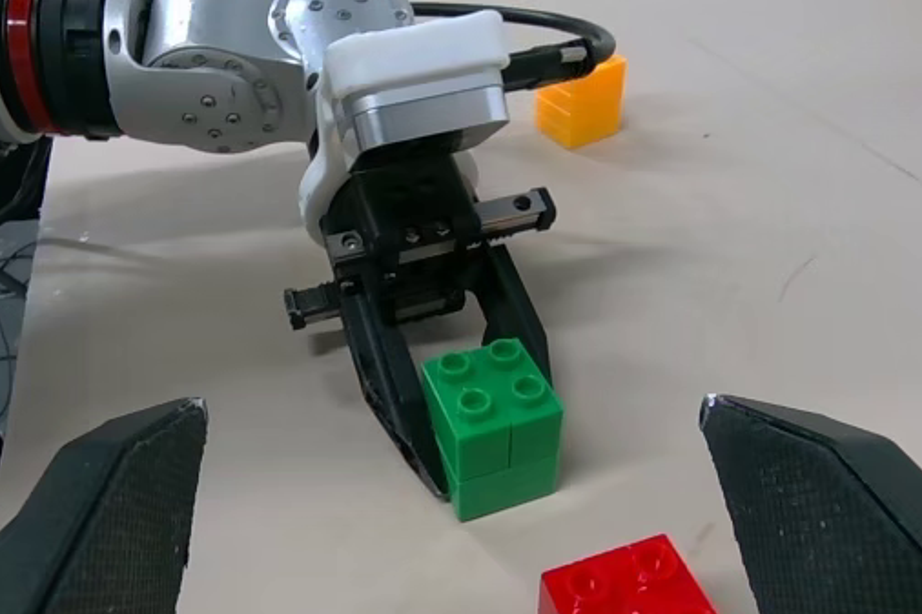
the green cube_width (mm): 37
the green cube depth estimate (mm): 195
